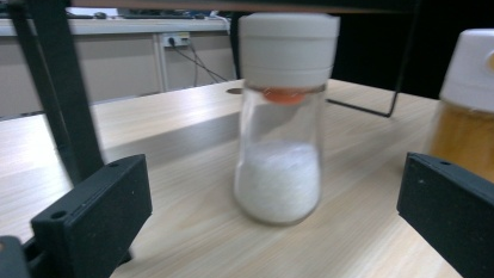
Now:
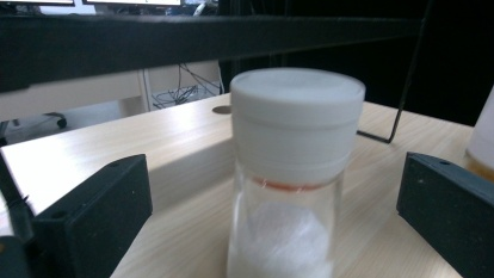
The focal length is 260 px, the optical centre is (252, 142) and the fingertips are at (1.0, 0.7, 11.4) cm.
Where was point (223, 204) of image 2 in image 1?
[233, 154]
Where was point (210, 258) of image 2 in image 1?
[221, 186]
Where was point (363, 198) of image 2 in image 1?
[358, 153]
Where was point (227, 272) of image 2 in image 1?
[235, 190]
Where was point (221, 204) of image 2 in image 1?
[231, 154]
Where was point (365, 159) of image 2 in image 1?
[364, 128]
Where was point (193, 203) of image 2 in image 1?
[207, 153]
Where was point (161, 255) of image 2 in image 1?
[179, 184]
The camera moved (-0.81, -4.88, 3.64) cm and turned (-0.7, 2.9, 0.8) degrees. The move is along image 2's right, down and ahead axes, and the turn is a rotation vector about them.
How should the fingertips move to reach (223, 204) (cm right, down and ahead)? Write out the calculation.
In image 1: (233, 154)
Lens distortion: small
Without the rotation = (233, 154) rotated by (0.7, -2.9, -0.8) degrees = (220, 151)
Shift in y = 151 - 204 = -53 px
Pixels from centre = 151 - 142 = 9 px
Depth = (focal length * move down - pixels from centre * move ahead) / shift = (260 * (-4.88) - 9 * 3.64) / (-53) = (-1268.8 - 32.76) / (-53) = -1301.56 / (-53) = 24.6 cm
Right of the camera = (x - centre x) * depth / focal length = (223 - 252) * 24.6 / 260 = -2.7 cm
Down from the camera = (y - centre y) * depth / focal length = (204 - 142) * 24.6 / 260 = 5.9 cm
Offset = (right, down, depth) - fingertips = (-2.7, 5.9, 24.6) - (1.0, 0.7, 11.4) = (-3.7, 5.2, 13.2) cm
Between the fingers? no
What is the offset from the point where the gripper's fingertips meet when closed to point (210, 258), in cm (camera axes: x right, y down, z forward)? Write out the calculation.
In image 1: (221, 186)
Lens distortion: small
Without the rotation = (221, 186) rotated by (0.7, -2.9, -0.8) degrees = (208, 184)
Shift in y = 184 - 258 = -74 px
Pixels from centre = 184 - 142 = 42 px
Depth = (focal length * move down - pixels from centre * move ahead) / shift = (260 * (-4.88) - 42 * 3.64) / (-74) = (-1268.8 - 152.88) / (-74) = -1421.68 / (-74) = 19.2 cm
Right of the camera = (x - centre x) * depth / focal length = (210 - 252) * 19.2 / 260 = -3.1 cm
Down from the camera = (y - centre y) * depth / focal length = (258 - 142) * 19.2 / 260 = 8.6 cm
Offset = (right, down, depth) - fingertips = (-3.1, 8.6, 19.2) - (1.0, 0.7, 11.4) = (-4.1, 7.9, 7.8) cm
Between the fingers? no
